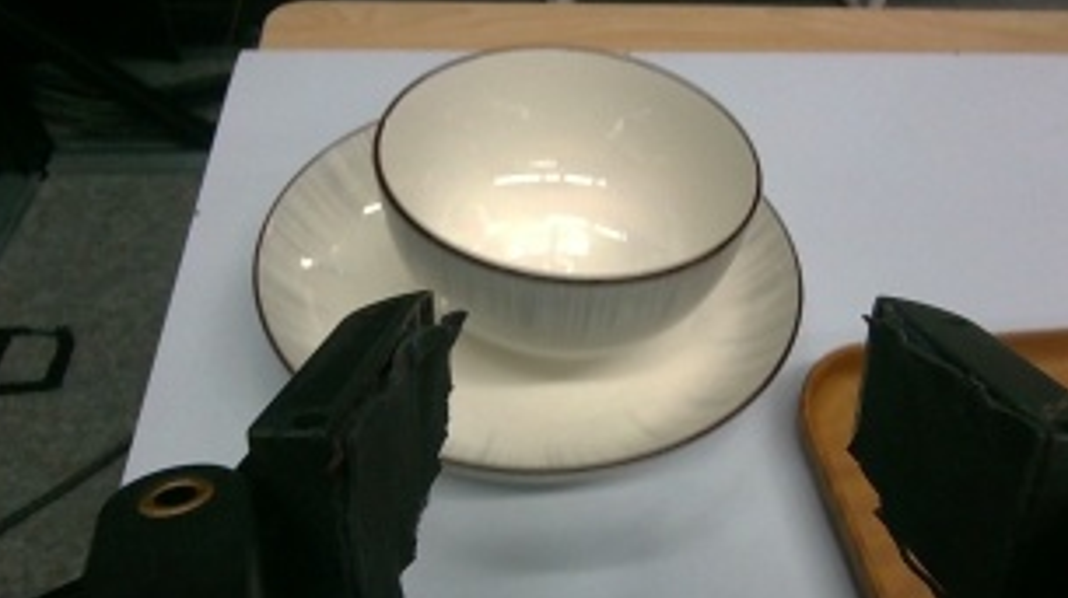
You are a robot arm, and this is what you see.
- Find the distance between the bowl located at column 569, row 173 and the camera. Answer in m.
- 0.282 meters
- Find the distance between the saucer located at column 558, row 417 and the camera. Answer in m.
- 0.240 meters
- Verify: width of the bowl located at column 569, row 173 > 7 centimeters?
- yes
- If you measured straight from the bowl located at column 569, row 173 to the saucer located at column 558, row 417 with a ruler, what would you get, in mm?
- 96 millimeters
